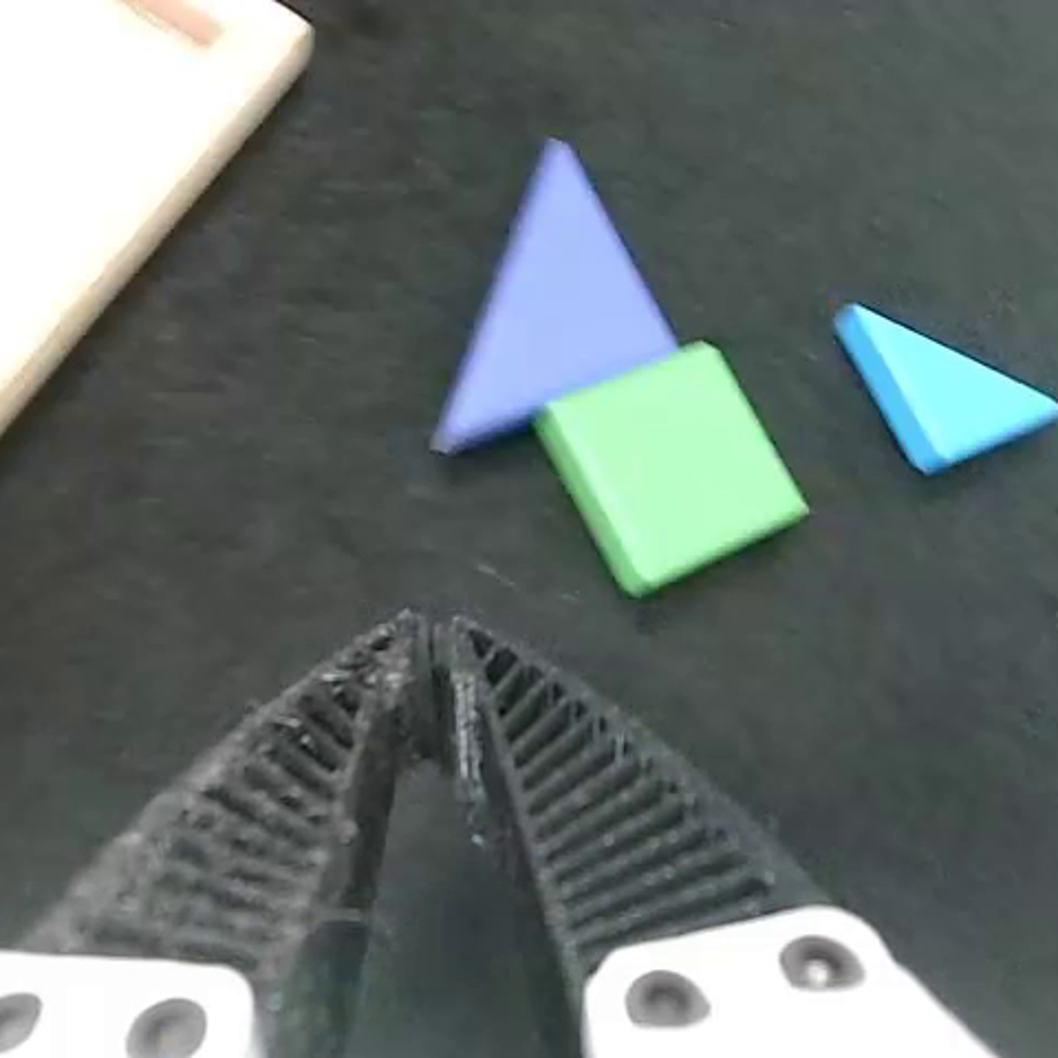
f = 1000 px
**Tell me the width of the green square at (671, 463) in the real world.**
Approx. 3.7 cm.

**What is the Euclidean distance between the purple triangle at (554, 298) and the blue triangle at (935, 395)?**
Approx. 7.7 cm.

